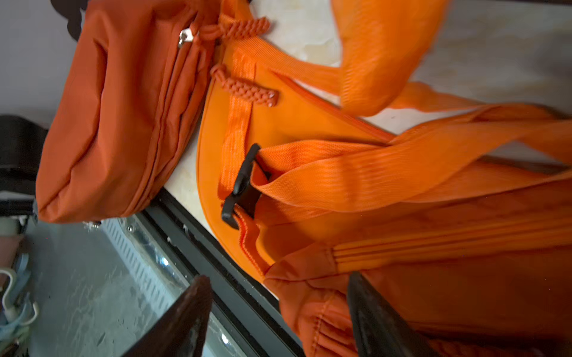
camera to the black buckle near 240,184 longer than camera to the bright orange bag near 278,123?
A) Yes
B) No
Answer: B
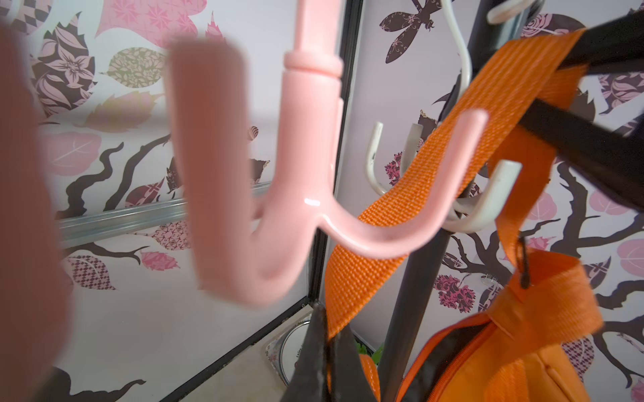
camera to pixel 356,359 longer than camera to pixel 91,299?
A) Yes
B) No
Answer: B
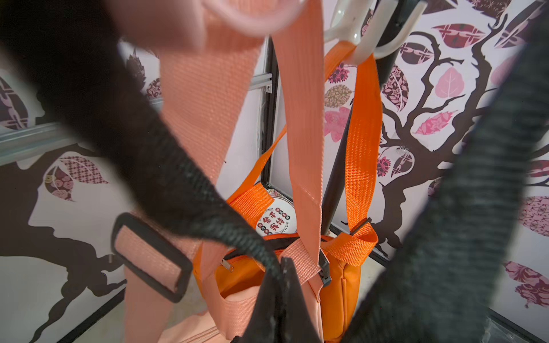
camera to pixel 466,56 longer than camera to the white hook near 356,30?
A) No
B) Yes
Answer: B
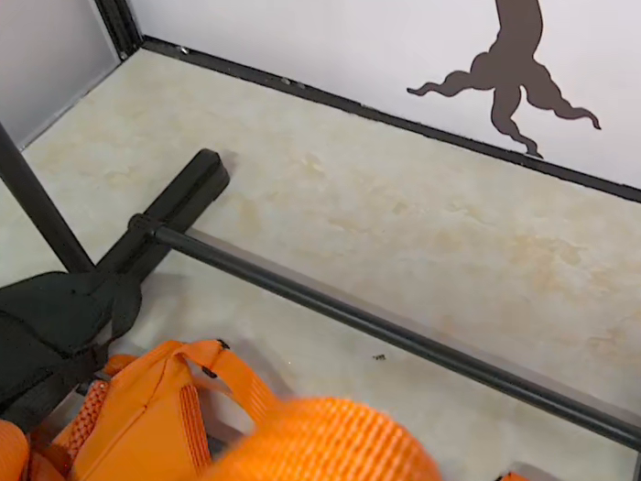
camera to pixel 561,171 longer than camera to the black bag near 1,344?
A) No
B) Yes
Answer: B
